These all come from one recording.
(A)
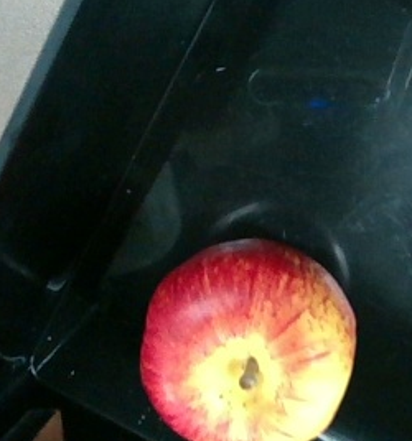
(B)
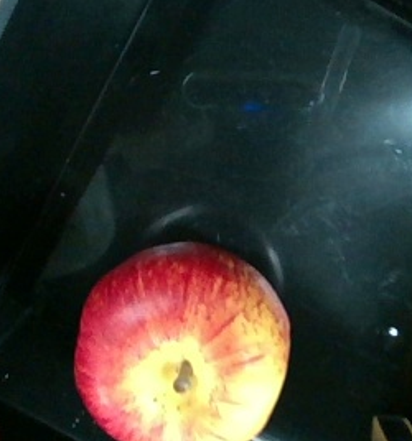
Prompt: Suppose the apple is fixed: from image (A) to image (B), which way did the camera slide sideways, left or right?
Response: right

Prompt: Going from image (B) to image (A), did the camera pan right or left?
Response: left

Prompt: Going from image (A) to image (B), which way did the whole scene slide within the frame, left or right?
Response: left

